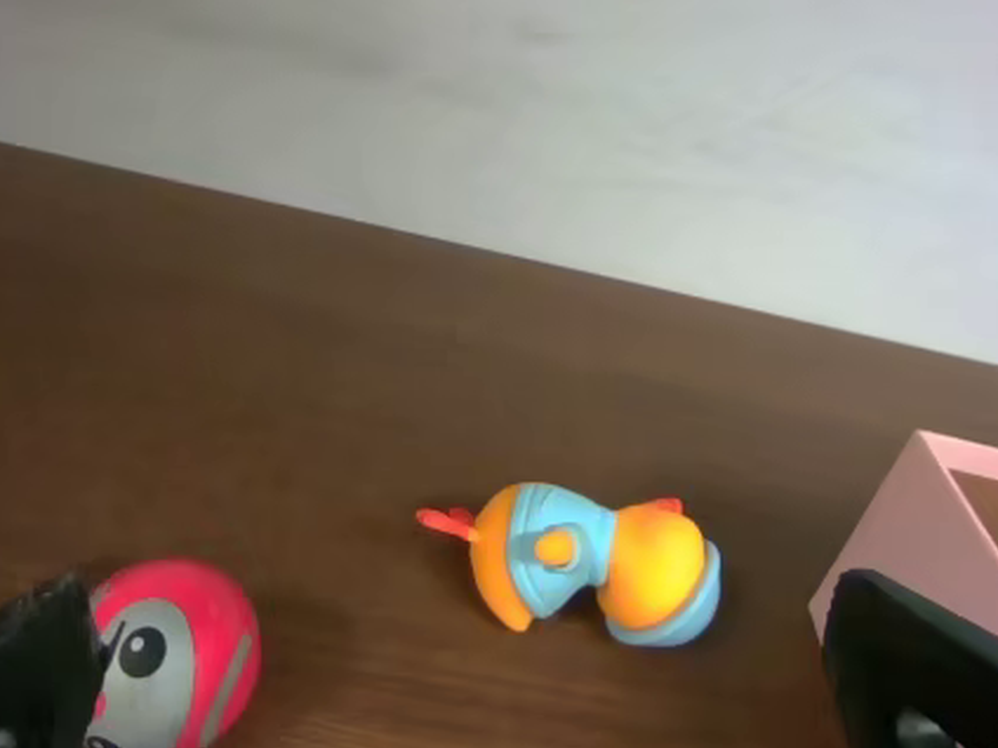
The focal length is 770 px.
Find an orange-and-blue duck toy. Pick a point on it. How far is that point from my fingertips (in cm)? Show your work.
Where the fingertips would meet: at (462, 615), depth ~ 9.5 cm
Orange-and-blue duck toy: at (554, 544), depth ~ 28.2 cm
Ahead = object depth - fingertip depth = 28.2 - 9.5 = 18.7 cm
Right of the fingertips ~ 3.2 cm
Down from the fingertips ~ 4.0 cm
Distance = sqrt(ahead**2 + right**2 + down**2) = sqrt(18.7**2 + 3.2**2 + 4.0**2) = 19.4 cm
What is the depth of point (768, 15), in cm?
51.8
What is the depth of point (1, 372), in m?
0.385
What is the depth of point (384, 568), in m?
0.321
